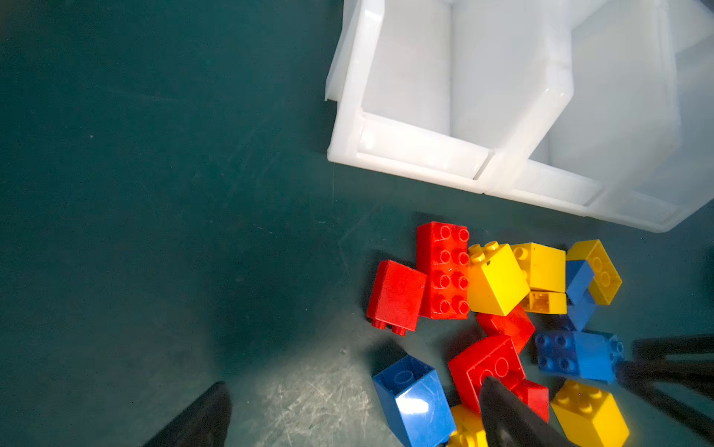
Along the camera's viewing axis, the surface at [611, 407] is 20.4cm out.
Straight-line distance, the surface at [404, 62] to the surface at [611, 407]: 31.2cm.
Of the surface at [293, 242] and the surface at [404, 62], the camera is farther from the surface at [404, 62].
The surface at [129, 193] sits 13.5cm from the camera.
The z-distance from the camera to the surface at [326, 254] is 16.8cm.
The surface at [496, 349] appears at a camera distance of 18.2cm.
